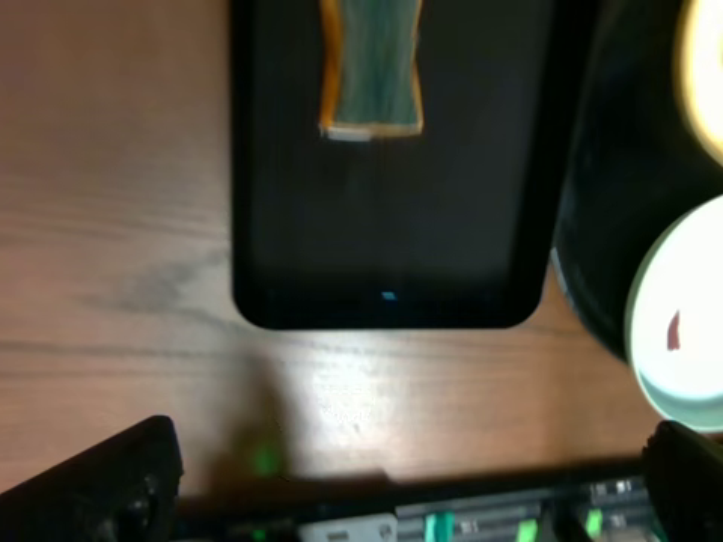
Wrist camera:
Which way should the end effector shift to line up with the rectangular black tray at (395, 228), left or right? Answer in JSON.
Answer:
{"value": "left"}
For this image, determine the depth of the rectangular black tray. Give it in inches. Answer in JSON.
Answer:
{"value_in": 12.1}
